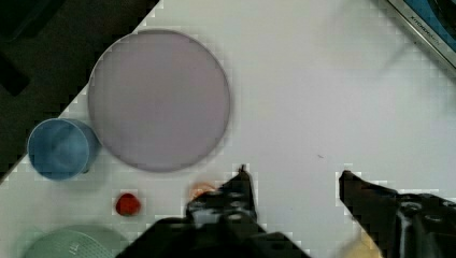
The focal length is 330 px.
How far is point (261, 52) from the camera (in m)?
0.554
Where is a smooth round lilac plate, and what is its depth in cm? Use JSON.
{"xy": [159, 100], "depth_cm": 54.2}
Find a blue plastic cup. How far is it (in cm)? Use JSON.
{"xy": [58, 148], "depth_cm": 52.9}
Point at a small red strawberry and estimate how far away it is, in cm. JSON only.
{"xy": [128, 204], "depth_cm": 53.7}
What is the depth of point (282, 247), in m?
0.084
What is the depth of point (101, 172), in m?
0.542
